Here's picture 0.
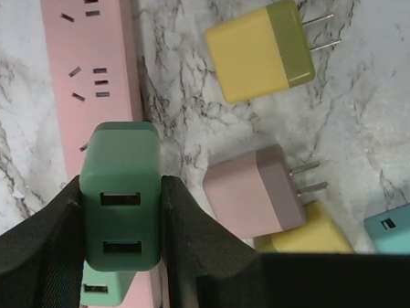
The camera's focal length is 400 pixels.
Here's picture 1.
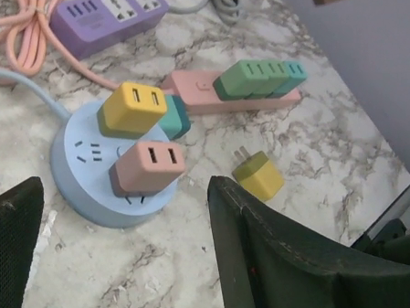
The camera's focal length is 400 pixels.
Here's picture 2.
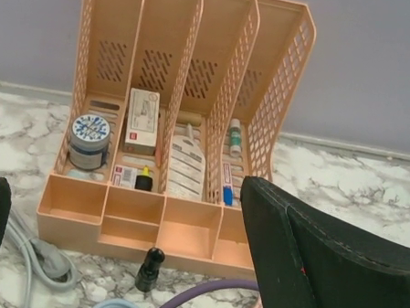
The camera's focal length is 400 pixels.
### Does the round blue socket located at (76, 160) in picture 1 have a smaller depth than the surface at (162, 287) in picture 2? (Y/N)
Y.

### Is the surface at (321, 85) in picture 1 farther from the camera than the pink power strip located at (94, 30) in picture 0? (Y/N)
Y.

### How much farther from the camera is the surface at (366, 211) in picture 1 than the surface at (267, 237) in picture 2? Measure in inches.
18.4 in.

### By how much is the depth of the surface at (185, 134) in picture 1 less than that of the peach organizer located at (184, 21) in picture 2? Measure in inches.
7.6 in.

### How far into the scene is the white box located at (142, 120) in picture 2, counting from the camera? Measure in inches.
About 26.8 in.

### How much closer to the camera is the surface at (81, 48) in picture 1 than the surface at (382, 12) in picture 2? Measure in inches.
10.8 in.

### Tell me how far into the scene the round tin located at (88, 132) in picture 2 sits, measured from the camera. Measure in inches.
About 23.5 in.

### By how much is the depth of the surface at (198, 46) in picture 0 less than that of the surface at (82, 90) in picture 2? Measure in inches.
17.2 in.

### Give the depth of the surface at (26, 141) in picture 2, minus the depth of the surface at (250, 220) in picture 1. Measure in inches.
21.3 in.

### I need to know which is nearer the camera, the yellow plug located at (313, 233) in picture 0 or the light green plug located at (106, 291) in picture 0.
The light green plug.

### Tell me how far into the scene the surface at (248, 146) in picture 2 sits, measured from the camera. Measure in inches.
About 29.7 in.

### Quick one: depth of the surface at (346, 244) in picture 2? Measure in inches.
About 3.5 in.

